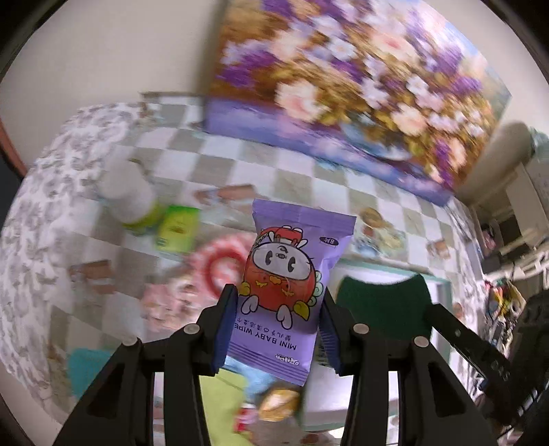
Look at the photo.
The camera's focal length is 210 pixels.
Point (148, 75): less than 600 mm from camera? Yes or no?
Yes
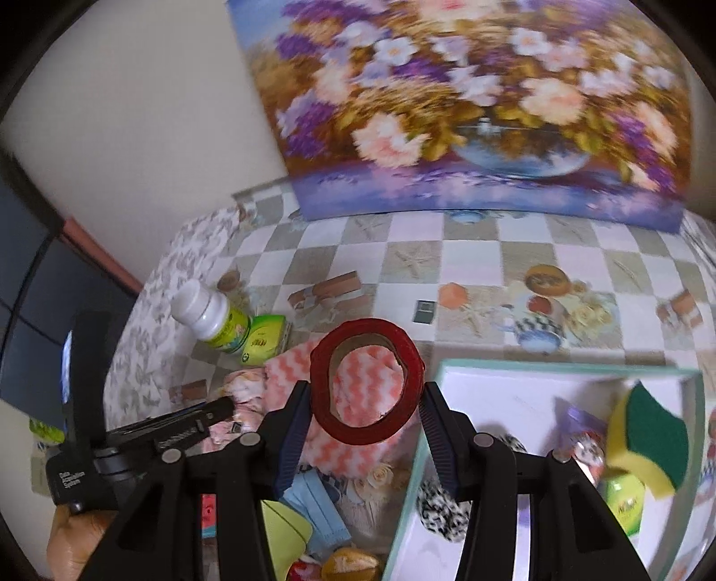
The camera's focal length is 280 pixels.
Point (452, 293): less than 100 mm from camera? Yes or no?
No
